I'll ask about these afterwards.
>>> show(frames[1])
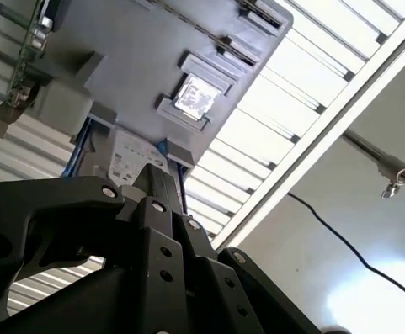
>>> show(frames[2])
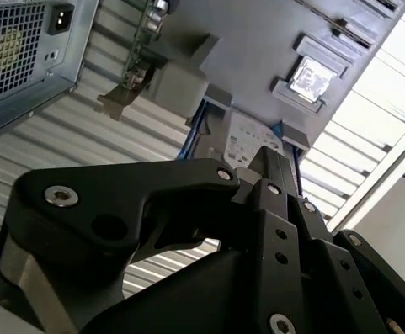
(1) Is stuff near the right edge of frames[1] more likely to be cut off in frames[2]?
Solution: yes
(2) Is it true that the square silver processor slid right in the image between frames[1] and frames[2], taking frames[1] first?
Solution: yes
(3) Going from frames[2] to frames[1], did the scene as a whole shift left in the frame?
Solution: yes
